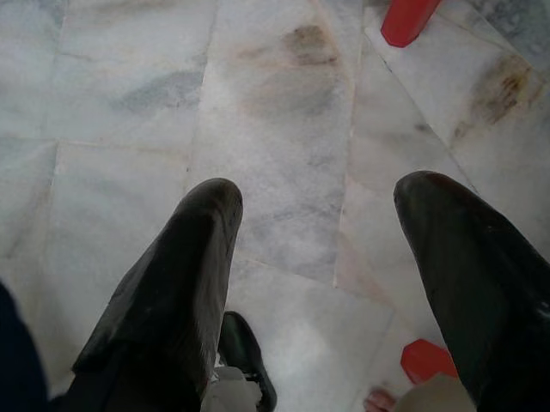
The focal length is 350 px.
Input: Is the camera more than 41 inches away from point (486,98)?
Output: no
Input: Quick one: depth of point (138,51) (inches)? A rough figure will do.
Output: about 28 inches
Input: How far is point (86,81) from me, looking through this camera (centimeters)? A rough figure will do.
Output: about 72 centimeters
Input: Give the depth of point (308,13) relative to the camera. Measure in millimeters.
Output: about 740 millimeters
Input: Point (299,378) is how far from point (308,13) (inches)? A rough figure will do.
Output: about 29 inches
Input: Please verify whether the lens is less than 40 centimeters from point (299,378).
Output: no
